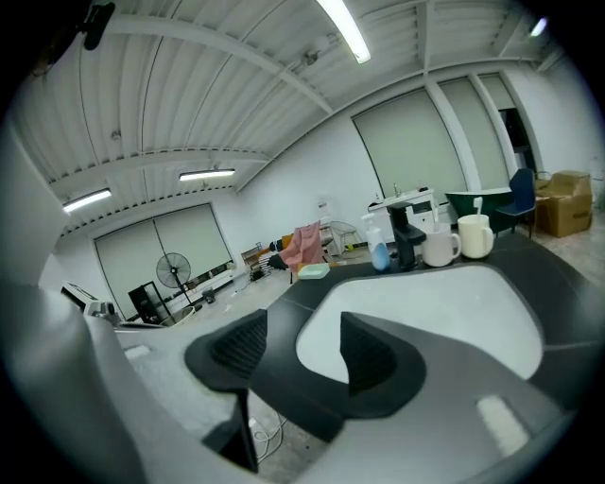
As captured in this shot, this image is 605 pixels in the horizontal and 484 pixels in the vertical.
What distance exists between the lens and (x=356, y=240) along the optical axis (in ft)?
9.689

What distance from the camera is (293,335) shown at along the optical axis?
0.957 feet

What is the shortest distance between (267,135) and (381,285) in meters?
3.406

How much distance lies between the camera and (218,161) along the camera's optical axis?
262.0 cm

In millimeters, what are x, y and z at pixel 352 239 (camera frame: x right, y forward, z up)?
(1005, 3004, 45)

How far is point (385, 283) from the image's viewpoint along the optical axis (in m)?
0.347

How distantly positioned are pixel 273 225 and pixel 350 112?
11.211 feet

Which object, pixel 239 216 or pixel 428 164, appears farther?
pixel 239 216

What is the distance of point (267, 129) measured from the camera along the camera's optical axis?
2362mm

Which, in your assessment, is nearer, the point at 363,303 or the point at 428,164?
the point at 363,303

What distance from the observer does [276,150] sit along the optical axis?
3097mm

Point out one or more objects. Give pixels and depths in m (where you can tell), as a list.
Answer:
- mugs [475, 236]
- mat [425, 321]: 0.187 m

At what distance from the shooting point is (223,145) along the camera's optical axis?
219.8cm

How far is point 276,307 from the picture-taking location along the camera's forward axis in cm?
43.2

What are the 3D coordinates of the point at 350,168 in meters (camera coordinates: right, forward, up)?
(0.886, 2.592, 1.455)

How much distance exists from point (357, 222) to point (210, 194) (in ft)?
14.312

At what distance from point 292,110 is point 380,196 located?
2293 millimetres

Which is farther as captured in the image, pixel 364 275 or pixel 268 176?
pixel 268 176
